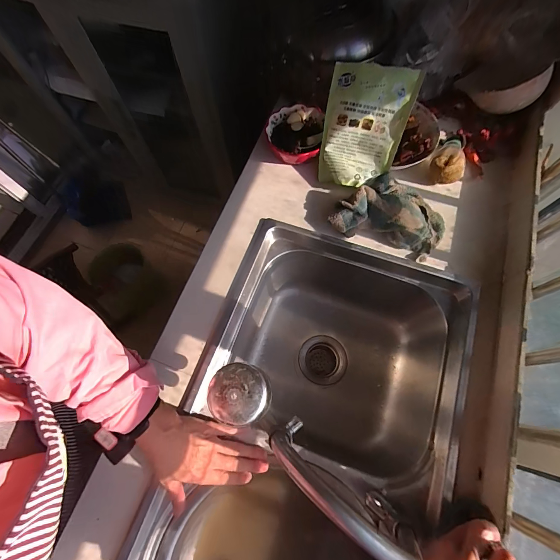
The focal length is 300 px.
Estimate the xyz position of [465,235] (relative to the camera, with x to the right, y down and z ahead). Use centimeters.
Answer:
(35.3, -8.6, 58.9)

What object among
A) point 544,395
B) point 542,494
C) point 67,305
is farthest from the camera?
point 544,395

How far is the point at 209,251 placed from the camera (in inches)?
22.56

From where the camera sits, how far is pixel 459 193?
622 mm

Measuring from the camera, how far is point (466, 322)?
20.85 inches

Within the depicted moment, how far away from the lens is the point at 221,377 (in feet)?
0.95

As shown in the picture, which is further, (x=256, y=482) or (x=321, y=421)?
(x=321, y=421)

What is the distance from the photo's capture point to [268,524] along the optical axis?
504mm

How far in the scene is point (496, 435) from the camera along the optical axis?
43.7 centimetres

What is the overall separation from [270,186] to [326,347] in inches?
15.72

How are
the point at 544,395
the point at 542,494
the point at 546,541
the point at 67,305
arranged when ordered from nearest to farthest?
the point at 67,305 → the point at 546,541 → the point at 542,494 → the point at 544,395

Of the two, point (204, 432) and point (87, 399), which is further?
point (204, 432)

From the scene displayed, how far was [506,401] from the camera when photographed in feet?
1.47

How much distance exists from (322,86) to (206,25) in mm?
271

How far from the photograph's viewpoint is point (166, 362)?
0.50 meters

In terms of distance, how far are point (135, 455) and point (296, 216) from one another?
492 millimetres

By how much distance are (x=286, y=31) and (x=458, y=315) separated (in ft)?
2.36

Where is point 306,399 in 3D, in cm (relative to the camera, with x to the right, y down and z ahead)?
(5.5, 25.9, 65.2)

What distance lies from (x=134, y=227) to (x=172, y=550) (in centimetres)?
135.1

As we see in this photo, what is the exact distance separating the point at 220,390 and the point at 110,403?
16.0 cm

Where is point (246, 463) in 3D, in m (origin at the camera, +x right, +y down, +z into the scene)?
(-0.051, 0.278, 0.452)

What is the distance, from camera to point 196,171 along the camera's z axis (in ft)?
4.64
